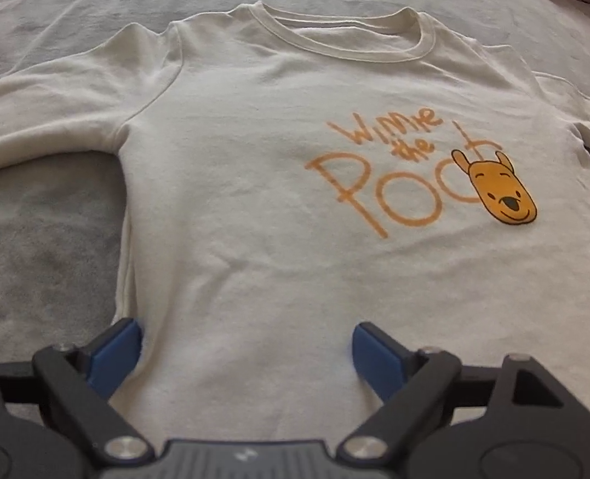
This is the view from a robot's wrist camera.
camera distance: the surface at 520,313 less than the surface at 577,80?
=> yes
Distance from camera: which is greater, the surface at 505,230 or the surface at 467,387?
=> the surface at 505,230
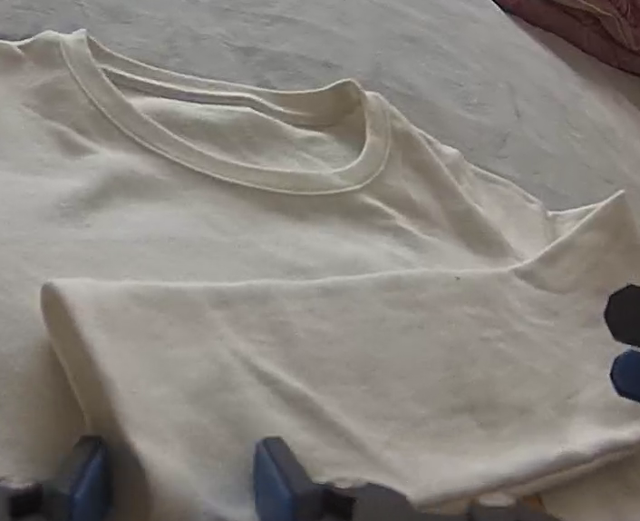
camera distance: the surface at 30,427 less than the surface at 309,408?
=> yes
Distance from camera: which is greater, the surface at 303,389 or the surface at 599,21?
=> the surface at 599,21
